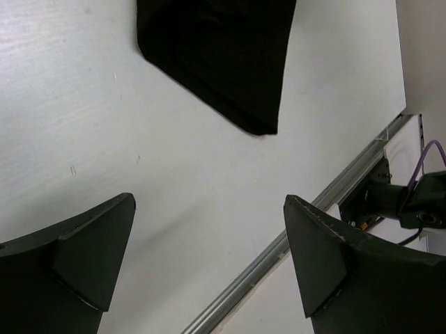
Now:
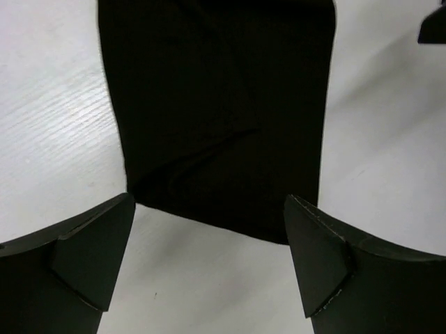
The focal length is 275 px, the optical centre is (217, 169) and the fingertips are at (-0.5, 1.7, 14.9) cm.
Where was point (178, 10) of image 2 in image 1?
out of view
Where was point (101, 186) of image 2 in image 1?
[98, 19]
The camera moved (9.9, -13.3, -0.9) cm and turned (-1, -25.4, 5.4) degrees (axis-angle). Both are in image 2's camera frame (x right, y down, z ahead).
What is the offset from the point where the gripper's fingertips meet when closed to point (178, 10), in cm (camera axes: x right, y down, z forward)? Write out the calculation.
Match in image 1: out of view, so can't triangulate
Estimated depth ≈ 23.9 cm
Right of the camera ≈ -3.5 cm
Down from the camera ≈ -14.0 cm
From the fingertips = (right, down, depth) − fingertips = (-3.5, -14.0, 23.9) − (-0.5, 1.7, 14.9) = (-3.0, -15.7, 9.0) cm
Would the fingertips close on that exact spot? no
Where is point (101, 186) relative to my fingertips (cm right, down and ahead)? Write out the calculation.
Match in image 1: (98, 19)
Lens distortion: small
Corrected for the turn = (98, 19) rotated by (1, 25.4, -5.4) degrees = (214, 32)
Parallax in y = 32 − 186 = -154 px
Pixels from centre = 32 − 169 = -137 px
Depth = (focal length × move down − pixels from centre × move ahead) / parallax = (275 × (-13.3) − (-137) × (-0.9)) / (-154) = (-3657.5 − 123.3) / (-154) = -3780.8 / (-154) = 24.6 cm
Right of the camera ≈ -10.5 cm
Down from the camera ≈ 1.5 cm
From the fingertips = (right, down, depth) − fingertips = (-10.5, 1.5, 24.6) − (-0.5, 1.7, 14.9) = (-10.0, -0.2, 9.7) cm
Would the fingertips close on that exact spot? no
